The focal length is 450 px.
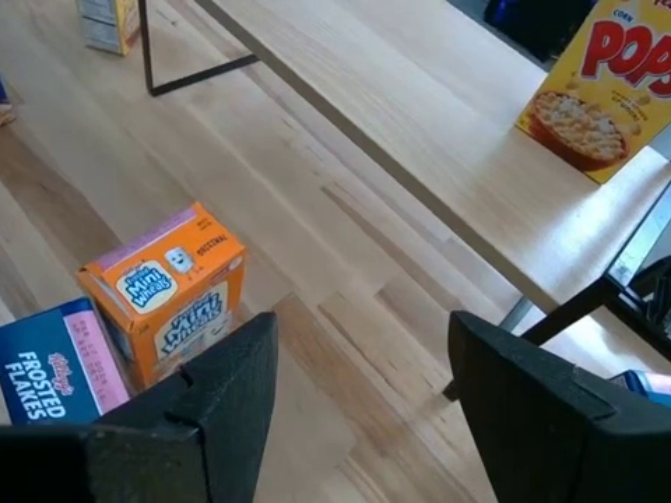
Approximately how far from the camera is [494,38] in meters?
0.381

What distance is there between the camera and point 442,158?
28.0 centimetres

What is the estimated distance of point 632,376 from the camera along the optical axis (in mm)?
258

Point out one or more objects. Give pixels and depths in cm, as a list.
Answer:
- blue box [45, 366]: 18.0 cm
- orange box [167, 291]: 21.2 cm

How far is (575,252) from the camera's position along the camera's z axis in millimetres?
262

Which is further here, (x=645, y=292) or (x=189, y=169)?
(x=645, y=292)

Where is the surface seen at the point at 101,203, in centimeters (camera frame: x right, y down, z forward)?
(-19.6, -4.0, 37.3)

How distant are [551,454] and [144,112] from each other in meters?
0.466

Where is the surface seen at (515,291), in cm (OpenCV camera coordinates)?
(17.1, 3.8, 43.3)

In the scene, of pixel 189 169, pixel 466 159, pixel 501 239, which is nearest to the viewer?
pixel 501 239

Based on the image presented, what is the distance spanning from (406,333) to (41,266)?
28.8 centimetres

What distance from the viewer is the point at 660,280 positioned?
0.451m

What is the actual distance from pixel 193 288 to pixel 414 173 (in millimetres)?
140

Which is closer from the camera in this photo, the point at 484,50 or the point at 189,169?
the point at 484,50

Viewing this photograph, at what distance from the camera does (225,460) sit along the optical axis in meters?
0.068

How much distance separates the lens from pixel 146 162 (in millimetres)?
408

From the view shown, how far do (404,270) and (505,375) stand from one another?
1.105 feet

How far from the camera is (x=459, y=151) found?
287 mm
